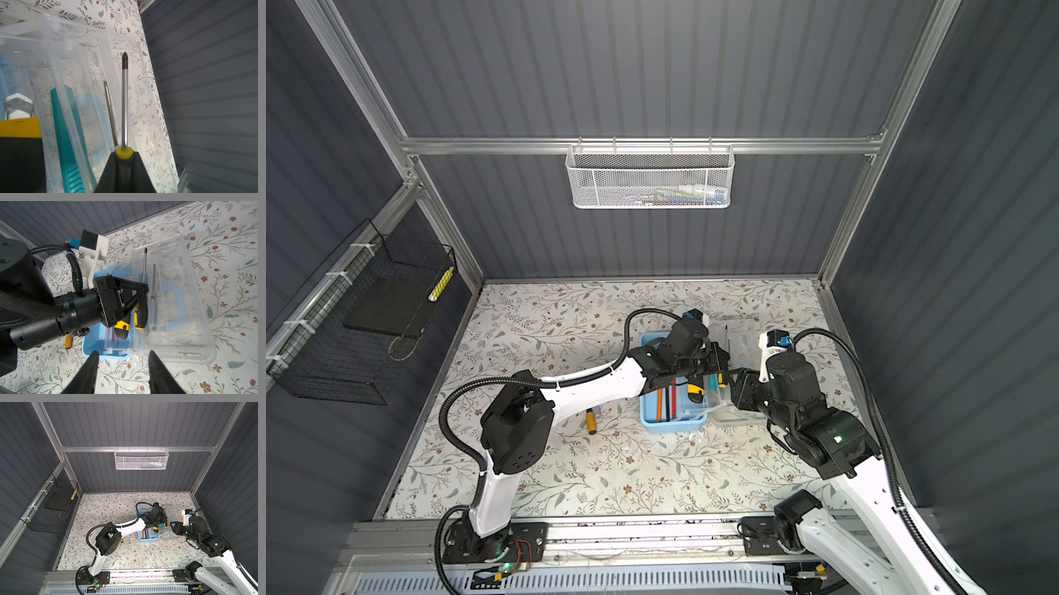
**Question:** What's the image-vertical offset of the screwdriver @ (125, 108) from the gripper's line in the wrist camera? I need it in cm. Number only. Positive means up.
**Answer:** +4.3

**Question:** teleop check: sideways distance from claw to the screwdriver @ (125, 108)? I need it in cm. Number only. Use signs: + is right.
**Answer:** +0.2

**Question:** The screwdriver @ (125, 108): how far in front of the fingers, along the direction the hand points? I need it in cm. Number only.
**Answer:** 0.9

